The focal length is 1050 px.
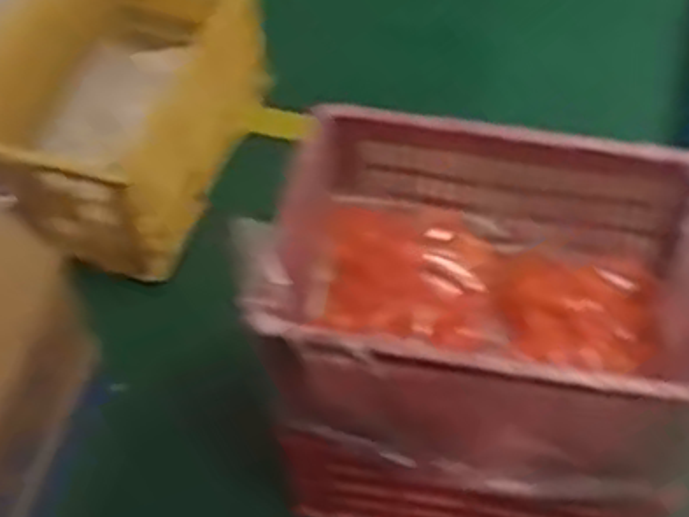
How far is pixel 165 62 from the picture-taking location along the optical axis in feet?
5.87

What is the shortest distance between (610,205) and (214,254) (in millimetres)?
602

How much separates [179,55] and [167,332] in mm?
527

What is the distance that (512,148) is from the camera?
1.16 meters

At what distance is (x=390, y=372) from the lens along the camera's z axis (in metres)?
1.03

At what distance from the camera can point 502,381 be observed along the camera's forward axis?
39.37 inches

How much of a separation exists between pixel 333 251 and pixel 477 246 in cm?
17.3

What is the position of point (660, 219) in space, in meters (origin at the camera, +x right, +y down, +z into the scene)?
(0.368, -0.045, 1.208)

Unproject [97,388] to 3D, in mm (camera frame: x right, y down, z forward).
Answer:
(-347, 183, 1499)

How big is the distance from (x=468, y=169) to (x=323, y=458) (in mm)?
411

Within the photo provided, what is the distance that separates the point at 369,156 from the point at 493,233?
18.7 cm

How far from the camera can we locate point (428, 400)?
1.06 metres

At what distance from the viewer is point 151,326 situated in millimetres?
1498

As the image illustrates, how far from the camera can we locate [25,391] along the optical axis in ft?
3.79

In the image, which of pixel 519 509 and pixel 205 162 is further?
pixel 205 162

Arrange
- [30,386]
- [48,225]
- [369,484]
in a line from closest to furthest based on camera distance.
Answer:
[30,386] → [369,484] → [48,225]

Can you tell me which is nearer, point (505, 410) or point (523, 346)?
point (505, 410)

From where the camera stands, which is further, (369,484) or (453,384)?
(369,484)

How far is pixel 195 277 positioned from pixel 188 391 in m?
0.17

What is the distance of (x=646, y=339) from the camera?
1.18m

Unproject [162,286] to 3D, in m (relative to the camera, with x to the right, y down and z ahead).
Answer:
(-0.267, 0.042, 1.565)

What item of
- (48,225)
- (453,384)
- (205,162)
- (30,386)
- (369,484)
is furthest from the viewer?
(205,162)

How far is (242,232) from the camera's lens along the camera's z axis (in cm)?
116.4
